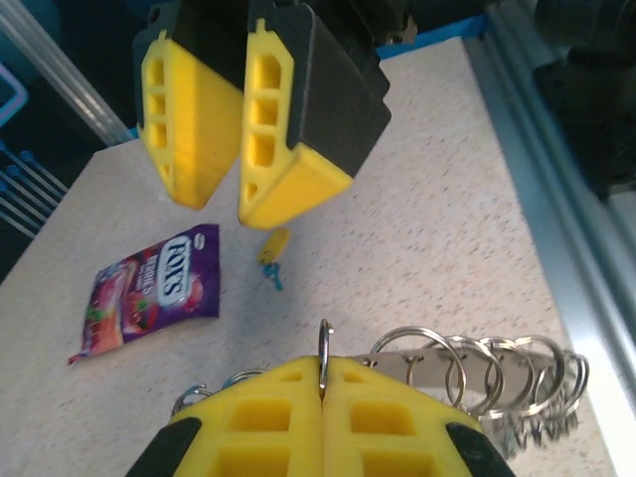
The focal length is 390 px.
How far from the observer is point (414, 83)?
51.2cm

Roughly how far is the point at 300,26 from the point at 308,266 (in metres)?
0.28

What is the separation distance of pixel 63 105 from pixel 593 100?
827 millimetres

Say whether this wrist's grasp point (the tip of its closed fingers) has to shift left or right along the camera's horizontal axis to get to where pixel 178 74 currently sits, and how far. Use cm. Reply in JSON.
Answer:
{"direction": "left", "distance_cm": 5.3}

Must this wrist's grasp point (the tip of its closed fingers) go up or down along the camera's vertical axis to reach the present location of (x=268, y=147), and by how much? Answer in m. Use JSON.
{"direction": "up", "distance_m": 0.064}

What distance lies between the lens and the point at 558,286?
0.916ft

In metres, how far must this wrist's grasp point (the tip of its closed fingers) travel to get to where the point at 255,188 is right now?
0.07

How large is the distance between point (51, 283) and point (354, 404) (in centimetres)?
59.0

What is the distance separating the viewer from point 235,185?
1.690 feet

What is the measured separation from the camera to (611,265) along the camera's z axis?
0.28 metres

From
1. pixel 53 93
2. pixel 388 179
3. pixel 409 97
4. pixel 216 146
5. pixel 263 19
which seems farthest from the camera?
pixel 53 93

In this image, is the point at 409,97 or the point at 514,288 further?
the point at 409,97

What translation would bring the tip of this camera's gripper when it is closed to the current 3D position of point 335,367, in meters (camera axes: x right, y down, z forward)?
(0.002, -0.006, -0.010)

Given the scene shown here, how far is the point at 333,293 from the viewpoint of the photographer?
1.139ft

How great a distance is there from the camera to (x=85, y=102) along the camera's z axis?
2.432 feet

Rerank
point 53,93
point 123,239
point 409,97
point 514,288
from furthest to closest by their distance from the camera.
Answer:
point 53,93
point 123,239
point 409,97
point 514,288

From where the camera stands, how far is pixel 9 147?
24.44 inches

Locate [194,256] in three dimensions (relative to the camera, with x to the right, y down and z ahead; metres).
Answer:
(-0.134, 0.021, 0.420)

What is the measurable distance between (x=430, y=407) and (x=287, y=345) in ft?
0.90

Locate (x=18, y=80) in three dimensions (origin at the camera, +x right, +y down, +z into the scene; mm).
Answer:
(-509, -267, 651)

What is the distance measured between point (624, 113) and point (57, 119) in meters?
0.84

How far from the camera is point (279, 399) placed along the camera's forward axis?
71mm

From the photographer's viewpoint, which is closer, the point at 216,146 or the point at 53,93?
the point at 216,146

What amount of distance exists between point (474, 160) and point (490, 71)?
17.5cm

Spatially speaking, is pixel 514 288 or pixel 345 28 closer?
pixel 345 28

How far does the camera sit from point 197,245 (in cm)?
43.4

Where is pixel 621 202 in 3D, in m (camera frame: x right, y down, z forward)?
(0.240, -0.028, 0.302)
